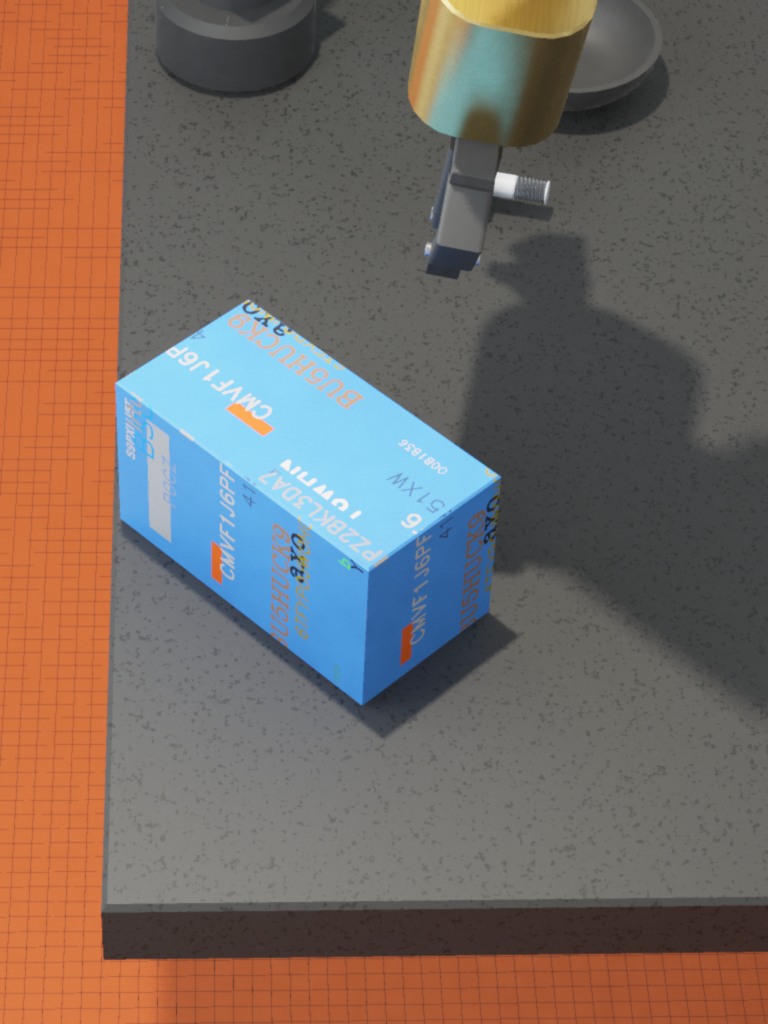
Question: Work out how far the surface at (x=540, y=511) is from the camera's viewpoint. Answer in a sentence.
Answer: Relative to the camera, the surface at (x=540, y=511) sits at a depth of 1.11 meters.

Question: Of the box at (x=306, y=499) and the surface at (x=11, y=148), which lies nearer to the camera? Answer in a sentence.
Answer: Of the box at (x=306, y=499) and the surface at (x=11, y=148), the camera is closer to the box at (x=306, y=499).

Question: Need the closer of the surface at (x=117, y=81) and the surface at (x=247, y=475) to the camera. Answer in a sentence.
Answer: Depth-wise, of the surface at (x=117, y=81) and the surface at (x=247, y=475), the nearer is the surface at (x=247, y=475).

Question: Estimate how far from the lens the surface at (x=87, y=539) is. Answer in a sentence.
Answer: The camera sees the surface at (x=87, y=539) at a depth of 2.04 meters.

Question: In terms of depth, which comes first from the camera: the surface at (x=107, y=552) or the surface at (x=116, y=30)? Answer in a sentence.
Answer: Comparing how far the surface at (x=107, y=552) and the surface at (x=116, y=30) are from the camera, the nearer is the surface at (x=107, y=552).

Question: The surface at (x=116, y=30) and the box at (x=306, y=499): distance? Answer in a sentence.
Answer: From the surface at (x=116, y=30) to the box at (x=306, y=499) it is 1.49 meters.

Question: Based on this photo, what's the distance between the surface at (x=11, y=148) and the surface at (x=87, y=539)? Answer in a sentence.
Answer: The vector from the surface at (x=11, y=148) to the surface at (x=87, y=539) has a length of 0.43 meters.

